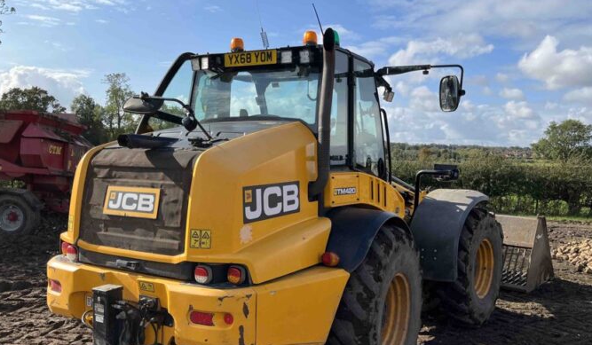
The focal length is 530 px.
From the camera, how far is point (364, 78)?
449cm

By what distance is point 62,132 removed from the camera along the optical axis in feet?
34.4

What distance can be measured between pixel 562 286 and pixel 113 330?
6.52 meters

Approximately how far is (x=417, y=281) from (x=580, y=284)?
4840 millimetres

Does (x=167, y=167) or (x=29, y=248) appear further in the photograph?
(x=29, y=248)

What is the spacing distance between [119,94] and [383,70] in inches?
1081

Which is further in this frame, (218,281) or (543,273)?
(543,273)

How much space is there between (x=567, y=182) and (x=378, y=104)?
17033mm

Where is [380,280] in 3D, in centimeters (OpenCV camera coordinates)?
(55, 71, 348)

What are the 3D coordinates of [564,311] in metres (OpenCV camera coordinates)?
(3.07, 1.59, 6.07)

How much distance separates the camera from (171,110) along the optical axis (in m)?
4.54

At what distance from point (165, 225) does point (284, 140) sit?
2.93ft

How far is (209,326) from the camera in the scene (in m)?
2.85

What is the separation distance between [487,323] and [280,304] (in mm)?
3413

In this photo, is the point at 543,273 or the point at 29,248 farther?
the point at 29,248

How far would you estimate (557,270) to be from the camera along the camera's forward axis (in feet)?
28.3

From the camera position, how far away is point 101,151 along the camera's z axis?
363 centimetres

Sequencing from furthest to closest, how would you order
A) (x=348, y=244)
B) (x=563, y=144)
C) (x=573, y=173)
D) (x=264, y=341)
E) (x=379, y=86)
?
(x=563, y=144) > (x=573, y=173) > (x=379, y=86) > (x=348, y=244) > (x=264, y=341)

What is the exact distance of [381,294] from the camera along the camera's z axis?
3.46 meters

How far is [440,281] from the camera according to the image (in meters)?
5.01

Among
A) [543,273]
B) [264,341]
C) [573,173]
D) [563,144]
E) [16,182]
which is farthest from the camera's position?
[563,144]

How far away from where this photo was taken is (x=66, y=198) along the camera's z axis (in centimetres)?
1049

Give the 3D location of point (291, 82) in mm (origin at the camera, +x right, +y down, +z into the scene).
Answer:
(-33, -666, 3984)
